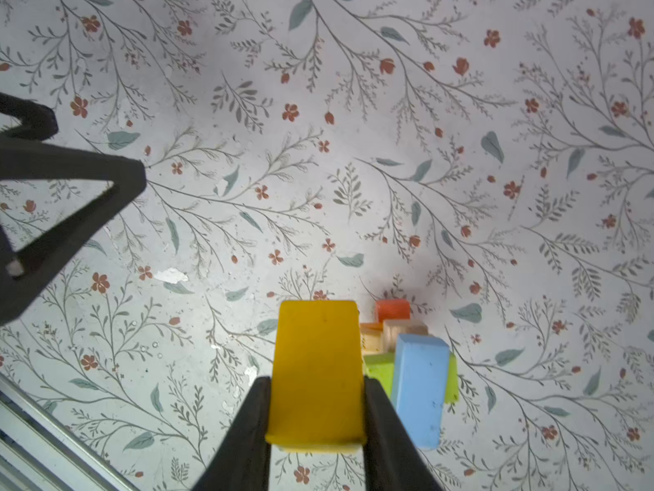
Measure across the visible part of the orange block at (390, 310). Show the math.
Actual span: about 3.2 cm
Opposite edges: (376, 311), (410, 310)
Span in the image = sqrt((410 - 376)^2 + (311 - 310)^2) = 34 px
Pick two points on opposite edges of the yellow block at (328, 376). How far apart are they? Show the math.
Actual span: about 3.0 cm
Opposite edges: (272, 376), (362, 376)
Span in the image = 362 - 272 = 90 px
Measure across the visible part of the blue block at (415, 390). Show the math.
Actual span: about 3.1 cm
Opposite edges: (393, 388), (444, 394)
Span in the image = sqrt((444 - 393)^2 + (394 - 388)^2) = 51 px
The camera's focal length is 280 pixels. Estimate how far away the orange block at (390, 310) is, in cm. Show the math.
Distance = focal length * actual span / span in the image = 280 * 3.2 / 34 = 26.4 cm
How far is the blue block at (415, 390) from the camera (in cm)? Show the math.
Distance = focal length * actual span / span in the image = 280 * 3.1 / 51 = 17.0 cm
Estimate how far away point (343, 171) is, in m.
0.280
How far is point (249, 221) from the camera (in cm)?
28.0
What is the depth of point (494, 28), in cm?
27.7
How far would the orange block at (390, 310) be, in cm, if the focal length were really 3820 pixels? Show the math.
Distance = focal length * actual span / span in the image = 3820 * 3.2 / 34 = 359.5 cm
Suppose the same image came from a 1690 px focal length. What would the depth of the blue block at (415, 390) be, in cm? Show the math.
Distance = focal length * actual span / span in the image = 1690 * 3.1 / 51 = 102.7 cm
